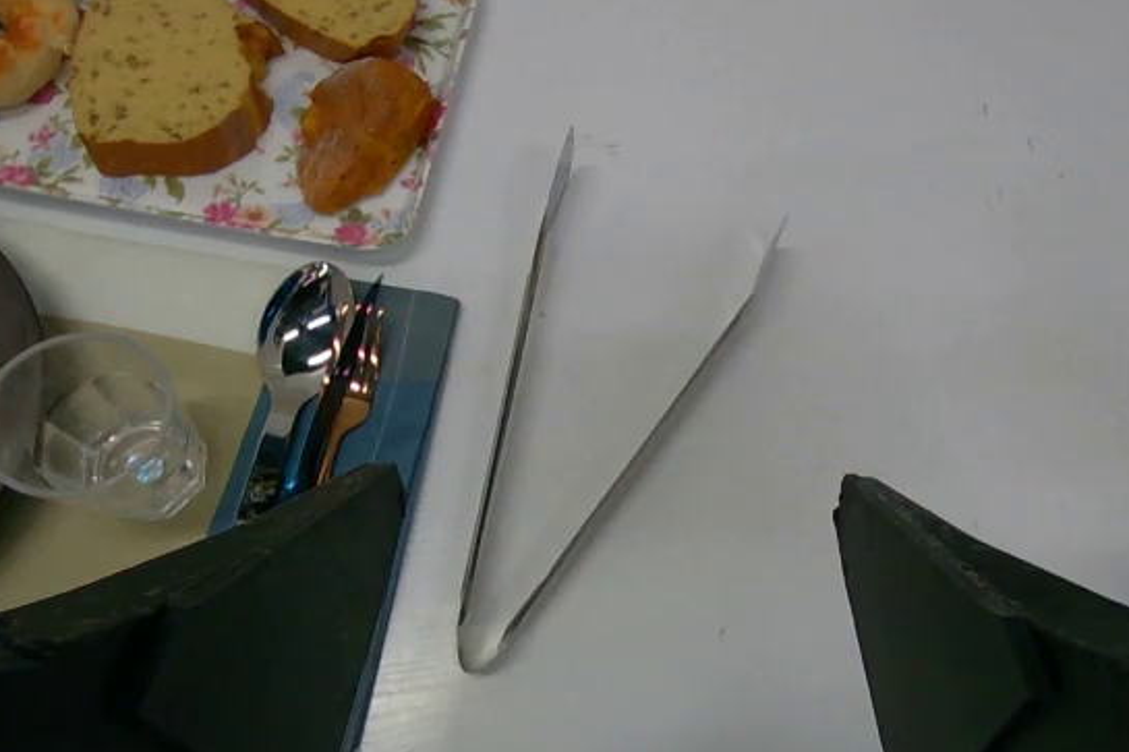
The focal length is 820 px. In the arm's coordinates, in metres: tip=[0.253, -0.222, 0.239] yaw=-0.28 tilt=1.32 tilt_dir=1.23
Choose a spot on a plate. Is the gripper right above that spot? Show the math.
Plate: at (13, 330)
Spot straight below the gripper: (524, 654)
Offset right in the picture: about -0.225 m
Offset up in the picture: about 0.121 m
Picture right, in the arm's axes = (cos(yaw), sin(yaw)) = (cos(-0.28), sin(-0.28)) = (0.961, -0.276)
Picture up, in the arm's axes = (-sin(yaw), cos(yaw)) = (0.276, 0.961)
Move = offset right * picture right + offset up * picture up = -0.225 * (0.961, -0.276) + 0.121 * (0.276, 0.961) = (-0.183, 0.178) m
Goal = tip + move = (0.253, -0.222) + (-0.183, 0.178) = (0.070, -0.044) m
Distance to move = sqrt((-0.183)^2 + 0.178^2) = 0.255 m
Lined up (within 0.02 m)? 0.255 >= 0.02, so no
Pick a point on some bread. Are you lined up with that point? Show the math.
Bread: at (170, 102)
Spot straight below the gripper: (524, 654)
Offset right in the picture: about -0.191 m
Offset up in the picture: about 0.249 m
Picture right, in the arm's axes = (cos(yaw), sin(yaw)) = (cos(-0.28), sin(-0.28)) = (0.961, -0.276)
Picture up, in the arm's axes = (-sin(yaw), cos(yaw)) = (0.276, 0.961)
Move = offset right * picture right + offset up * picture up = -0.191 * (0.961, -0.276) + 0.249 * (0.276, 0.961) = (-0.115, 0.292) m
Goal = tip + move = (0.253, -0.222) + (-0.115, 0.292) = (0.138, 0.070) m
Distance to move = sqrt((-0.115)^2 + 0.292^2) = 0.314 m
Lined up (within 0.02 m)? 0.314 >= 0.02, so no
